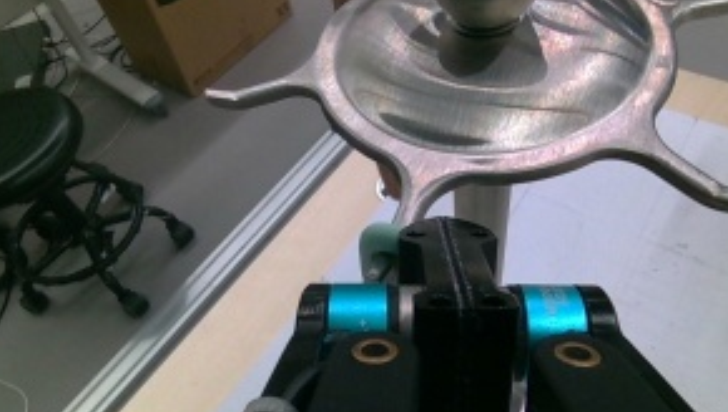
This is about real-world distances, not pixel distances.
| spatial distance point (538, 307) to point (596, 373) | 2.2 centimeters |
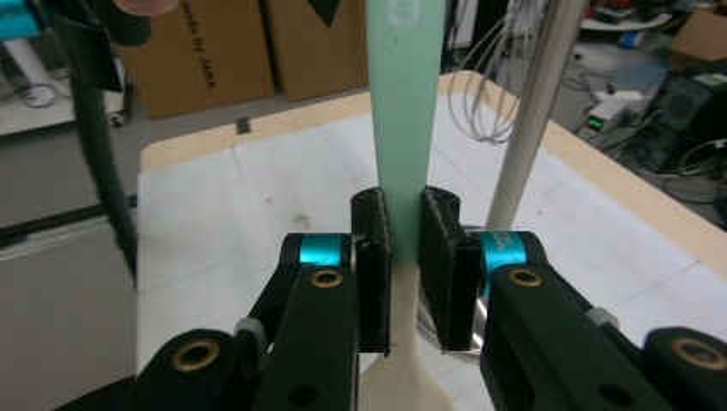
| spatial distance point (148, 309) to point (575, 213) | 44.2 centimeters |
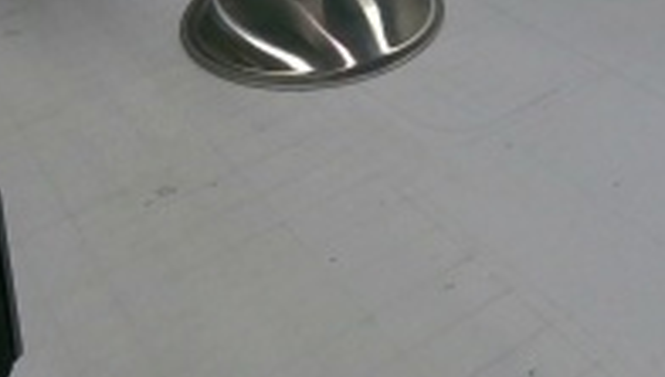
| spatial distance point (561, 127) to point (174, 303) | 18.3 centimeters |
